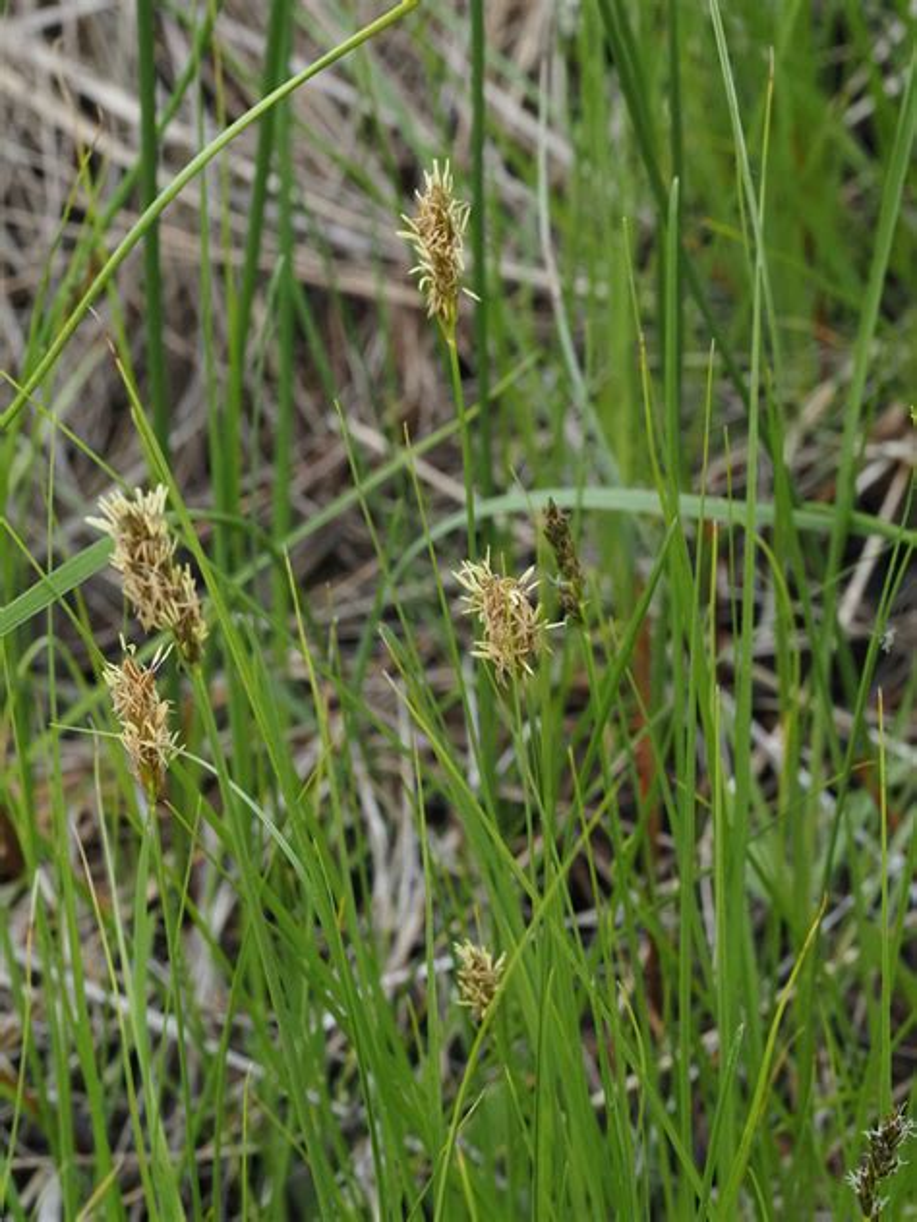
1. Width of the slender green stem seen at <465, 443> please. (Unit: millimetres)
Around 1 mm
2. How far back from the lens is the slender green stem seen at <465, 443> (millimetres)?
Around 384 mm
